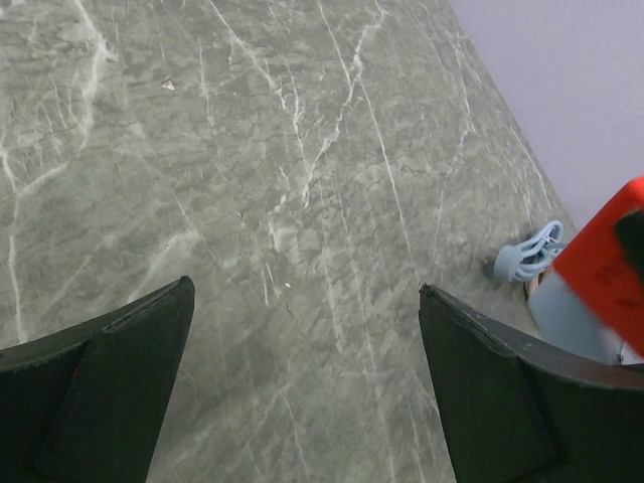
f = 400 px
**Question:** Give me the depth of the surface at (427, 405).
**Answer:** 12.0 inches.

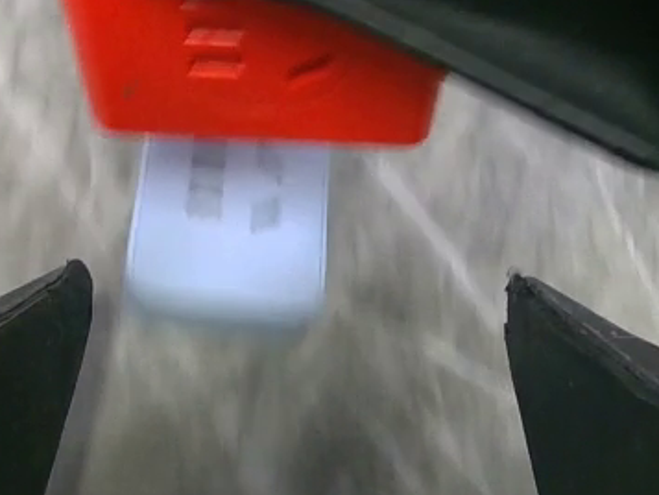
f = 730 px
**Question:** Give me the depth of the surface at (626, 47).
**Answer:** 3.5 inches.

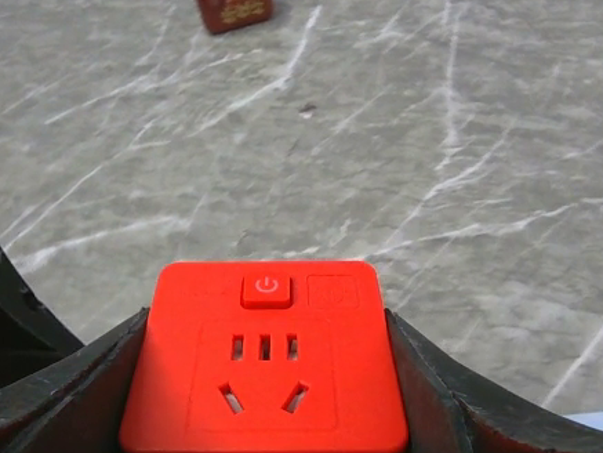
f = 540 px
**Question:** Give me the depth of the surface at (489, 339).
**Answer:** 9.5 inches.

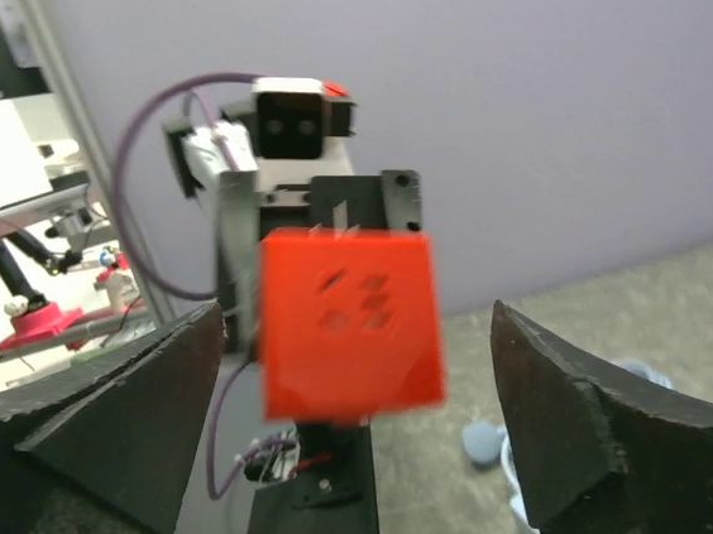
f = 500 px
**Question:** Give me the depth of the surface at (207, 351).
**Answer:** 5.5 inches.

